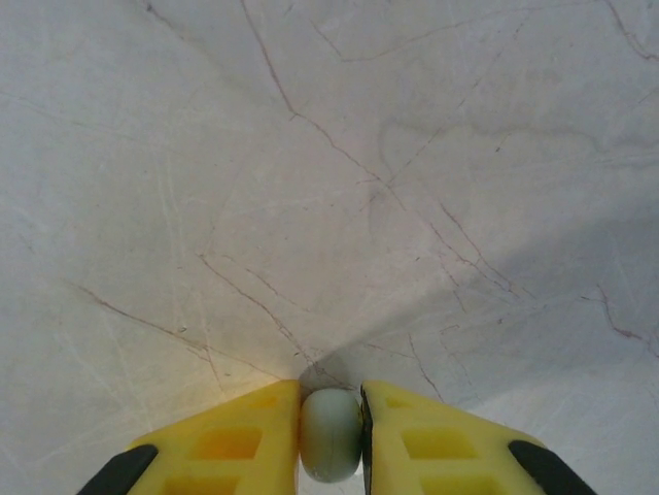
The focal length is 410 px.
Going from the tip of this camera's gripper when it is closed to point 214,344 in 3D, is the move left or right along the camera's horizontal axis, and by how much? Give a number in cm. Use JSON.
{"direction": "left", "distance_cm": 2.4}

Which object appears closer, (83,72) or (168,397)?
(83,72)

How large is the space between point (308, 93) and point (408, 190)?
2.7cm

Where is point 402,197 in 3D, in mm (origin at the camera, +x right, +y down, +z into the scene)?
(15, -10, 81)

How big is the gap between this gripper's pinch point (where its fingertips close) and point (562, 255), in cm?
6.5

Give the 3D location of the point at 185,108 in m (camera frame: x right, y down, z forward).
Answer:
(-0.023, -0.023, 0.065)

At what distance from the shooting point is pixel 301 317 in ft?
0.281

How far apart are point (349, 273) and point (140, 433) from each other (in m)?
0.057

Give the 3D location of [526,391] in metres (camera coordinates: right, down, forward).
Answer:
(0.057, 0.040, 0.113)

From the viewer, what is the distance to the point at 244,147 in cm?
7.0

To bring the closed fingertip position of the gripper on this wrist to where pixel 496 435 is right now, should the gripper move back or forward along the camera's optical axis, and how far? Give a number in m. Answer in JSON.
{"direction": "back", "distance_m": 0.028}

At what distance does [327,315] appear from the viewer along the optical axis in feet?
0.286

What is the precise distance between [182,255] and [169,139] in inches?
0.82

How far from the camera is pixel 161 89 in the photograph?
64 mm

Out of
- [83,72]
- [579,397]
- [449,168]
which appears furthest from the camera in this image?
[579,397]

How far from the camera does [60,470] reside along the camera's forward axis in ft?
0.282

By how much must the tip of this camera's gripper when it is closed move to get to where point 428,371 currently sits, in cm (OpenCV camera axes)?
(2.5, -0.4, 0.8)

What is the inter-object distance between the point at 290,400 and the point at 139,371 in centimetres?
3.1

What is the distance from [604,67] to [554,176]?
0.075 feet

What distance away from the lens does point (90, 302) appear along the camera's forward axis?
0.242 ft

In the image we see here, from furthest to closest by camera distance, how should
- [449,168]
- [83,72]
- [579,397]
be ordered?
[579,397], [449,168], [83,72]

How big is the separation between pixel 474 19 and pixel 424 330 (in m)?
0.065

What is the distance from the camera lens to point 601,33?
7.8 cm

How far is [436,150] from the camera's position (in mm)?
79

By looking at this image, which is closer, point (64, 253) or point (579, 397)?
point (64, 253)

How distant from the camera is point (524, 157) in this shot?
84mm
